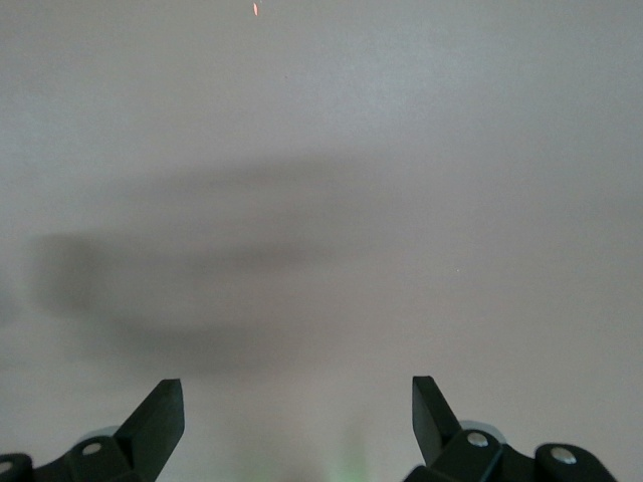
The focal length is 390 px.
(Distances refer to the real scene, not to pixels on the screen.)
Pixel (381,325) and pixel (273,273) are 17.2 cm apart.
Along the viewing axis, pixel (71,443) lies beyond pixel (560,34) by 18.6 cm.
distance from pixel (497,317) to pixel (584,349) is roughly 14.5 cm
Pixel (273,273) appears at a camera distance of 53.8 cm.
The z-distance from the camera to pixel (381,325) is 56.0 cm.
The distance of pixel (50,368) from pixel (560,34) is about 82.7 cm.
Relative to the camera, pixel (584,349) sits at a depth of 56.8 cm.
